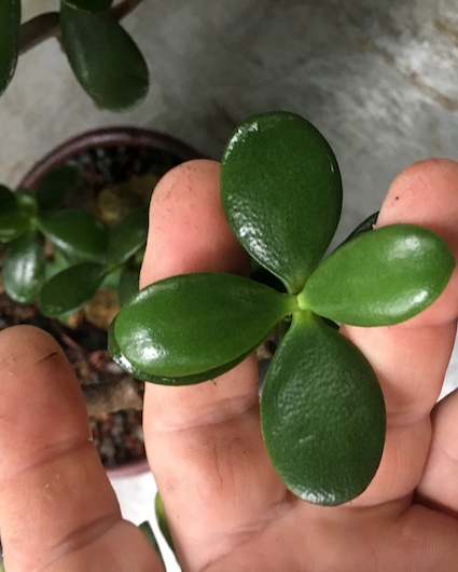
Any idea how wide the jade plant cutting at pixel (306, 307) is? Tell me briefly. 2.3 inches
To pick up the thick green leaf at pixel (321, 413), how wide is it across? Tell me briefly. Best guess: 0.8 inches.
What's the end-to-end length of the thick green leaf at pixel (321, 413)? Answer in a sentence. I make the thick green leaf at pixel (321, 413) about 1.3 inches.
